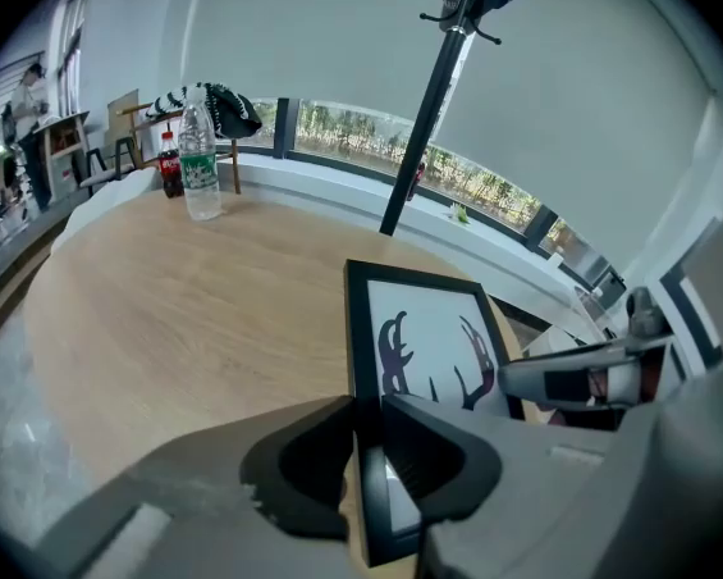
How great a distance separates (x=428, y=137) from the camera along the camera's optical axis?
1.390ft

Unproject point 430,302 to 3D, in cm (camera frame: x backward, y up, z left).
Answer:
(-14.6, -1.0, -5.4)

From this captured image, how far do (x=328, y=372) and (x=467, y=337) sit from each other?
0.401ft

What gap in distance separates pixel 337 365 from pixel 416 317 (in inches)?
3.37

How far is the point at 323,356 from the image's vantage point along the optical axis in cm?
17.1

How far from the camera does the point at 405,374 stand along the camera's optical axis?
0.118 m

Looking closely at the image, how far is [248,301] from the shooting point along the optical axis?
0.632ft

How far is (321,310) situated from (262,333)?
0.219 feet

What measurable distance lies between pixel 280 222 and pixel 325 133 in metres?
1.011

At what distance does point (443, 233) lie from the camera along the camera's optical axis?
2.777ft

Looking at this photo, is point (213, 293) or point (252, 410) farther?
point (213, 293)

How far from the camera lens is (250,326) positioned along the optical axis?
173 mm

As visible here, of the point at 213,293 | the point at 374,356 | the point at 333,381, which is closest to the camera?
the point at 374,356

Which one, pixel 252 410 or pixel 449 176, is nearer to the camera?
pixel 252 410

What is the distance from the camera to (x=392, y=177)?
0.986 meters

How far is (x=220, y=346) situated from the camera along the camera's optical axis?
0.149m

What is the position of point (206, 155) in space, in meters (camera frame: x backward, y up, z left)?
(-0.218, 0.211, 0.240)

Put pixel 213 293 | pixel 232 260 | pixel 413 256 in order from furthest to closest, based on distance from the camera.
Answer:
pixel 413 256 > pixel 232 260 > pixel 213 293

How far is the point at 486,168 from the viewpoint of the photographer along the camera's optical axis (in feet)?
2.477

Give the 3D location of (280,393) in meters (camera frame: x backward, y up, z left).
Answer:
(-0.137, -0.084, 0.065)

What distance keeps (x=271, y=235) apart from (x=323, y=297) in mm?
156

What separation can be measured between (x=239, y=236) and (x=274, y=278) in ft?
0.393
